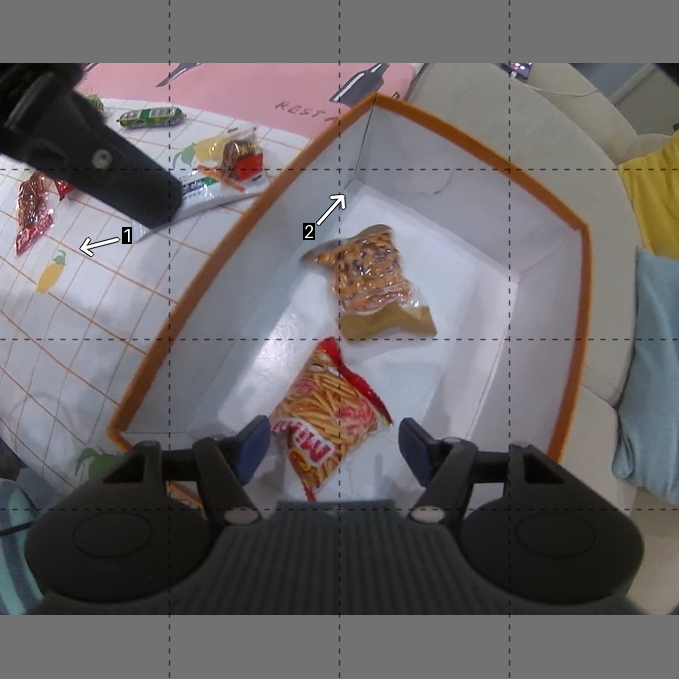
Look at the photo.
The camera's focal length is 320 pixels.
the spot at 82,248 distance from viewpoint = 23.2 cm
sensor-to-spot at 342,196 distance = 29.5 cm
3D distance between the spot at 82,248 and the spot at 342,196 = 27.3 cm
